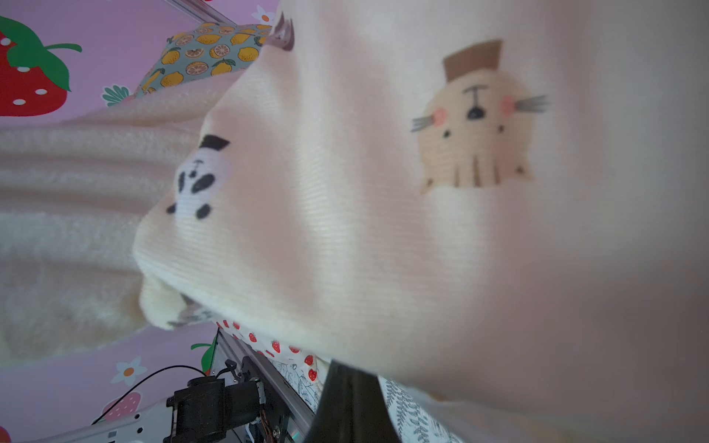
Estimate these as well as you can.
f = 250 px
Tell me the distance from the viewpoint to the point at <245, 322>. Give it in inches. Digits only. 2.7
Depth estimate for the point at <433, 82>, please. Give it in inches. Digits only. 2.4
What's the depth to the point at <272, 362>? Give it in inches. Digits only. 19.0
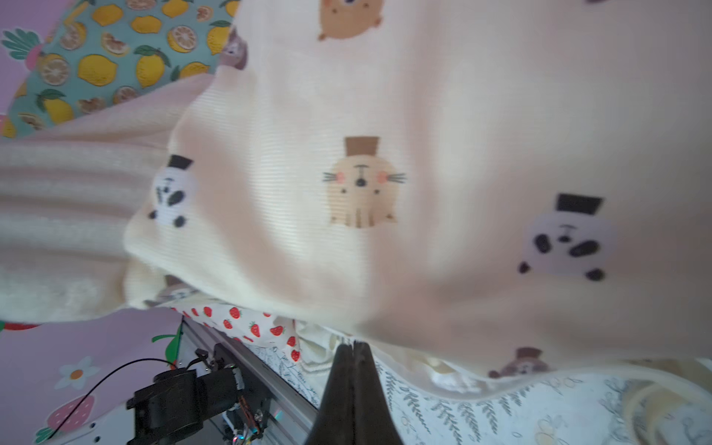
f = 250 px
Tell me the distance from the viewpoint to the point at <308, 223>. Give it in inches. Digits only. 4.0
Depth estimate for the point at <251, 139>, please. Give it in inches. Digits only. 4.2
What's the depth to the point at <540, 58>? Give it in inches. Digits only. 3.3
